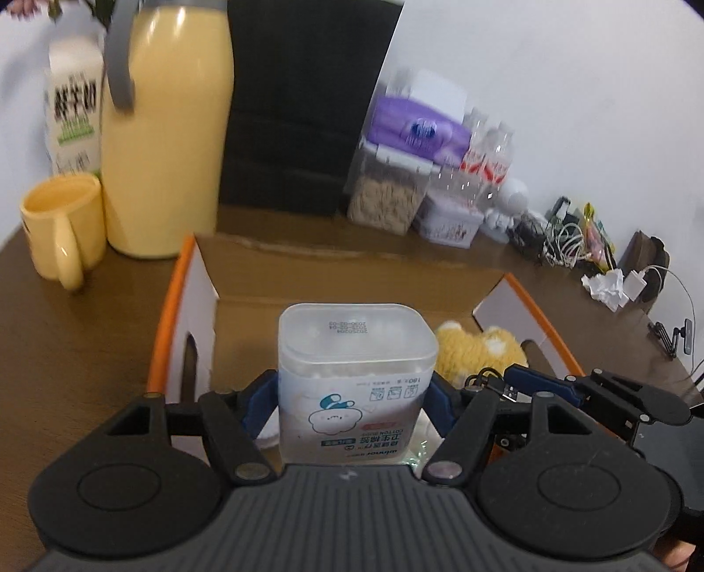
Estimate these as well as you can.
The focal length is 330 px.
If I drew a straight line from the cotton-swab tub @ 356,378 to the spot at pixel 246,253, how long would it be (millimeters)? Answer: Estimated: 183 millimeters.
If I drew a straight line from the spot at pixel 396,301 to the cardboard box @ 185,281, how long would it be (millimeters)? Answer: Estimated: 207 millimeters.
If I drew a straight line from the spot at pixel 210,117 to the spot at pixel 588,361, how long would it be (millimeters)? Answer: Estimated: 572 millimeters.
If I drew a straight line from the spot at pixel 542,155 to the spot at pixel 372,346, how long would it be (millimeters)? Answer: Estimated: 699 millimeters.
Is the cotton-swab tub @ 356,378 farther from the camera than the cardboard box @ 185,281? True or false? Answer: false
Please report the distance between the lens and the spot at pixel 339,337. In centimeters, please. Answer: Roughly 11.6 centimeters from the viewpoint.
